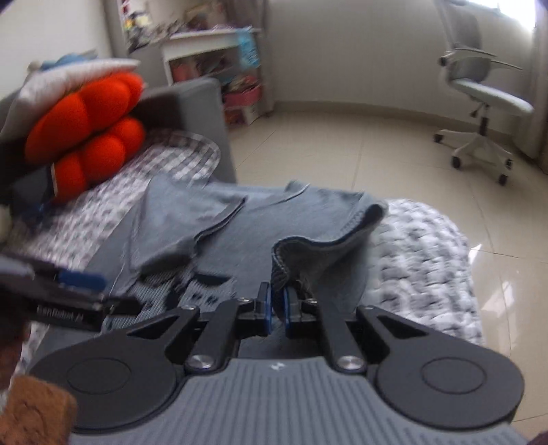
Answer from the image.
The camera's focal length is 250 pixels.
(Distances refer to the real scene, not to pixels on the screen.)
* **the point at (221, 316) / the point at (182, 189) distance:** 33.7cm
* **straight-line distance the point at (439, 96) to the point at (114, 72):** 200.0cm
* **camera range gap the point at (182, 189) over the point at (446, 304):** 19.3cm
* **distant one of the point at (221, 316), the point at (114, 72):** the point at (114, 72)
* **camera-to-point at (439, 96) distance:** 143.2cm
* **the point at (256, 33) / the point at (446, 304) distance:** 200.4cm
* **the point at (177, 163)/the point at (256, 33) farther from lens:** the point at (256, 33)
